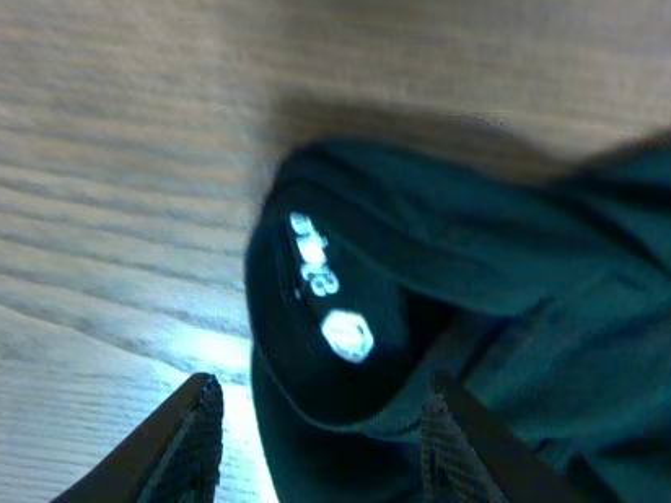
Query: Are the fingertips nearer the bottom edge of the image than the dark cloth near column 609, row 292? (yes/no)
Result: Yes
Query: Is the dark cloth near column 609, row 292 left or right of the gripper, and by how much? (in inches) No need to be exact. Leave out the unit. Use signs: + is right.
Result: 4
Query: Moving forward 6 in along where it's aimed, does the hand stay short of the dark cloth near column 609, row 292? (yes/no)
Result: No
